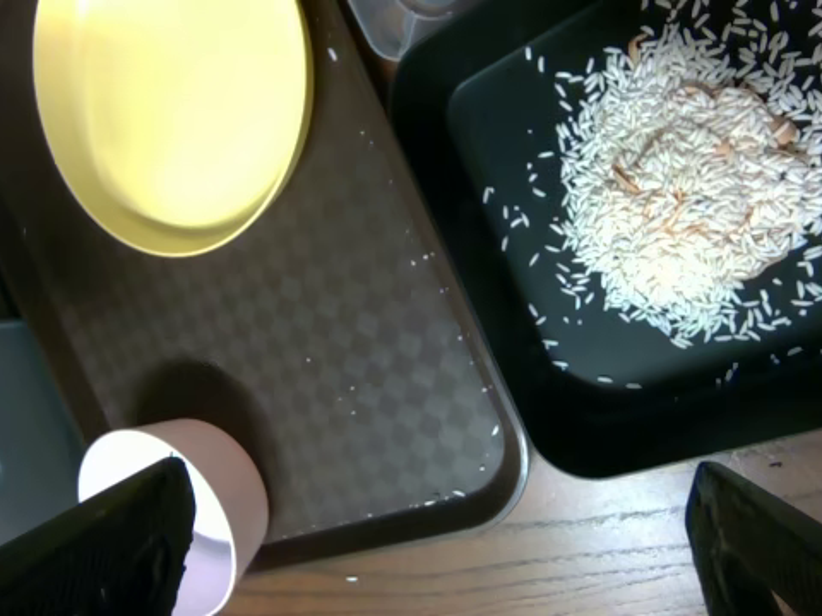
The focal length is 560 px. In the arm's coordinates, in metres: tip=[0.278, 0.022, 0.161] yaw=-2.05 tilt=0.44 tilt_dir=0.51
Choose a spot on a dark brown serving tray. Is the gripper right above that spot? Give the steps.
Dark brown serving tray: pixel (295, 336)
Spot straight below the gripper: (572, 316)
Gap right in the image ≈ -0.150 m
Gap up in the image ≈ -0.024 m
Image right, in the arm's axes = (cos(yaw), sin(yaw)) = (cos(-2.05), sin(-2.05)) = (-0.461, -0.887)
Image up, in the arm's axes = (-sin(yaw), cos(yaw)) = (0.887, -0.461)
Move = gap right × image right + gap up × image up = -0.150 × (-0.461, -0.887) + (-0.024) × (0.887, -0.461) = (0.048, 0.144) m
Target = tip + move = (0.278, 0.022) + (0.048, 0.144) = (0.326, 0.166) m
Length of the move = √(0.048² + 0.144²) = 0.152 m
Lined up (within 0.02 m)? 0.152 ≥ 0.02, so no
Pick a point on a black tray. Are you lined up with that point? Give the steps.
Black tray: pixel (475, 94)
Spot straight below the gripper: (572, 316)
Gap right in the image ≈ -0.048 m
Gap up in the image ≈ 0.098 m
Image right, in the arm's axes = (cos(yaw), sin(yaw)) = (cos(-2.05), sin(-2.05)) = (-0.461, -0.887)
Image up, in the arm's axes = (-sin(yaw), cos(yaw)) = (0.887, -0.461)
Move = gap right × image right + gap up × image up = -0.048 × (-0.461, -0.887) + 0.098 × (0.887, -0.461) = (0.109, -0.003) m
Target = tip + move = (0.278, 0.022) + (0.109, -0.003) = (0.387, 0.019) m
Length of the move = √(0.109² + (-0.003)²) = 0.109 m
Lined up (within 0.02 m)? 0.109 ≥ 0.02, so no
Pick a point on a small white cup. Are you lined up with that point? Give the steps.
Small white cup: pixel (230, 495)
Spot straight below the gripper: (572, 316)
Gap right in the image ≈ -0.179 m
Gap up in the image ≈ -0.112 m
Image right, in the arm's axes = (cos(yaw), sin(yaw)) = (cos(-2.05), sin(-2.05)) = (-0.461, -0.887)
Image up, in the arm's axes = (-sin(yaw), cos(yaw)) = (0.887, -0.461)
Move = gap right × image right + gap up × image up = -0.179 × (-0.461, -0.887) + (-0.112) × (0.887, -0.461) = (-0.017, 0.210) m
Target = tip + move = (0.278, 0.022) + (-0.017, 0.210) = (0.261, 0.232) m
Length of the move = √((-0.017)² + 0.210²) = 0.211 m
Lined up (within 0.02 m)? 0.211 ≥ 0.02, so no
